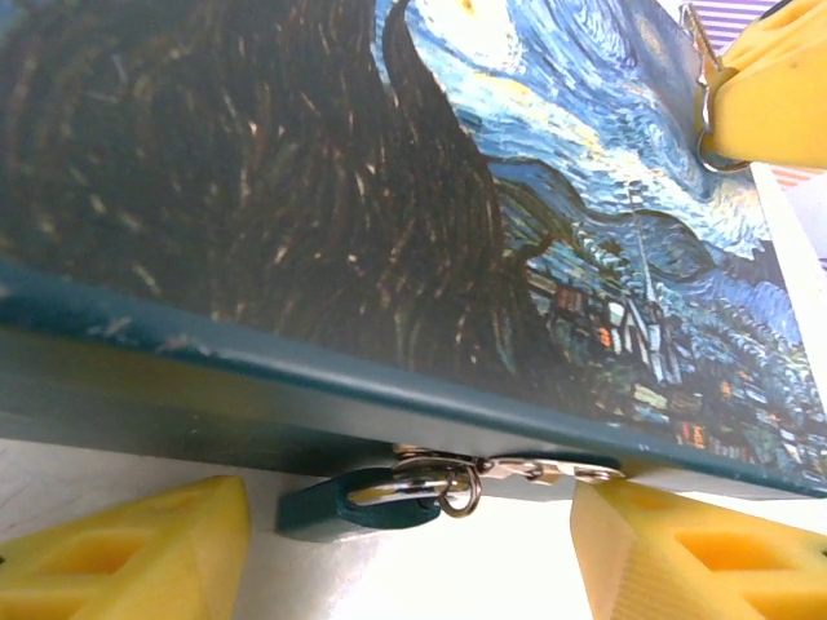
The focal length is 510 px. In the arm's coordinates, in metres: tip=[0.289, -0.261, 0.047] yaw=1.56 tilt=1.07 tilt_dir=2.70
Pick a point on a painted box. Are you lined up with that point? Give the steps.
Painted box: pixel (323, 194)
Spot straight below the gripper: (410, 503)
Gap right in the picture: about -0.044 m
Gap up in the picture: about 0.020 m
Picture right, in the arm's axes = (cos(yaw), sin(yaw)) = (cos(1.56), sin(1.56)) = (0.011, 1.000)
Picture up, in the arm's axes = (-sin(yaw), cos(yaw)) = (-1.000, 0.011)
Move = gap right * picture right + gap up * picture up = -0.044 * (0.011, 1.000) + 0.020 * (-1.000, 0.011) = (-0.020, -0.044) m
New position = tip + move = (0.289, -0.261) + (-0.020, -0.044) = (0.269, -0.305) m
Distance to move = sqrt((-0.020)^2 + (-0.044)^2) = 0.048 m
Lined up (within 0.02 m)? 0.048 >= 0.02, so no
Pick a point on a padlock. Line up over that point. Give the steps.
Padlock: pixel (355, 506)
Spot straight below the gripper: (410, 503)
Gap right in the picture: about -0.010 m
Gap up in the picture: about -0.001 m
Picture right, in the arm's axes = (cos(yaw), sin(yaw)) = (cos(1.56), sin(1.56)) = (0.011, 1.000)
Picture up, in the arm's axes = (-sin(yaw), cos(yaw)) = (-1.000, 0.011)
Move = gap right * picture right + gap up * picture up = -0.010 * (0.011, 1.000) + (-0.001) * (-1.000, 0.011) = (0.001, -0.010) m
New position = tip + move = (0.289, -0.261) + (0.001, -0.010) = (0.290, -0.271) m
Distance to move = sqrt(0.001^2 + (-0.010)^2) = 0.010 m
Lined up already (within 0.02 m)? 0.010 < 0.02, so yes
